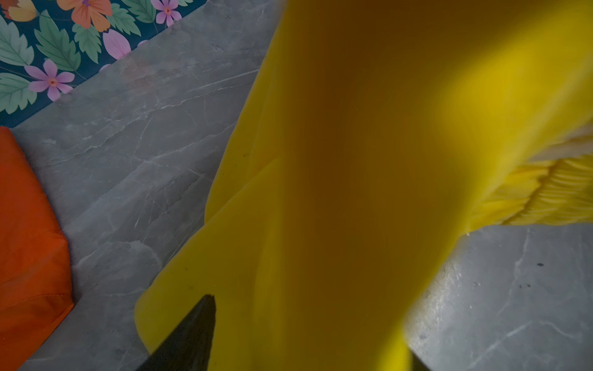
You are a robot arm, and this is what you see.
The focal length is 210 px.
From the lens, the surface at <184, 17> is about 427 millimeters away.
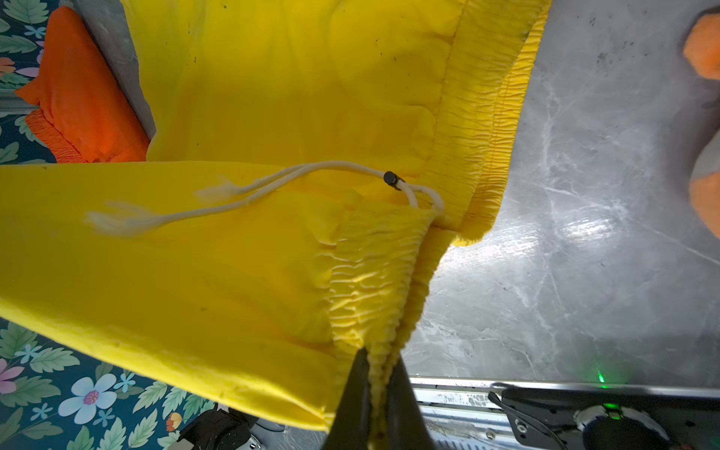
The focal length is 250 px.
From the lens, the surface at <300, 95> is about 264 millimeters away.
